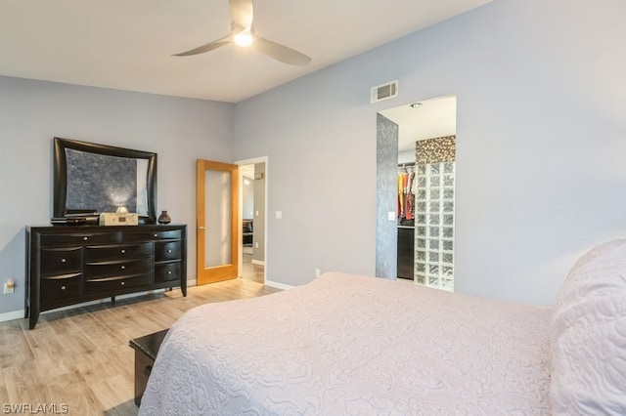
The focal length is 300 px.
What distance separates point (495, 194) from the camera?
262cm

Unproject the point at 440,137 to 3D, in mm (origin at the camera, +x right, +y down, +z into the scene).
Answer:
(2108, -1171, 4980)

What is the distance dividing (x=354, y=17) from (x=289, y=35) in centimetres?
65

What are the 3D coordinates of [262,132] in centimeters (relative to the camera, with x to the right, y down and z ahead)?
(-79, -119, 472)

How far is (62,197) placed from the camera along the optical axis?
345 cm

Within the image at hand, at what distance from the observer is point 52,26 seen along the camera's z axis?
8.24 ft

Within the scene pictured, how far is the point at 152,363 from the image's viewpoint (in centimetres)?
160

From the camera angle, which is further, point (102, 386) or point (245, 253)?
point (245, 253)

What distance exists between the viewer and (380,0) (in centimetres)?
248

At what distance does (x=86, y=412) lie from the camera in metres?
1.78

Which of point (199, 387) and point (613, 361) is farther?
point (199, 387)

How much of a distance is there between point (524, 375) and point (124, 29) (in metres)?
3.53

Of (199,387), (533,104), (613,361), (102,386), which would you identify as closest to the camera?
(613,361)

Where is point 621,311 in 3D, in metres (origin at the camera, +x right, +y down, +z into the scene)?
(0.63, 0.21, 0.61)

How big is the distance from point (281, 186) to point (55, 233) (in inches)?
104

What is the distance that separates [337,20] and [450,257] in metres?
3.29

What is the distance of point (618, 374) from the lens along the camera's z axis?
0.57m

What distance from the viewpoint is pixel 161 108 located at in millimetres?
4328

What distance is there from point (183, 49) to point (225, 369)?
10.3 feet

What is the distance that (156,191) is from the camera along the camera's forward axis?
4.28 metres

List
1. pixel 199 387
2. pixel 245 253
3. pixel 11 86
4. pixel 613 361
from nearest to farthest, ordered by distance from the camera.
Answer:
pixel 613 361, pixel 199 387, pixel 11 86, pixel 245 253

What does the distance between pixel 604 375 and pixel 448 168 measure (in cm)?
392

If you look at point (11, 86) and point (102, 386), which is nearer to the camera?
point (102, 386)
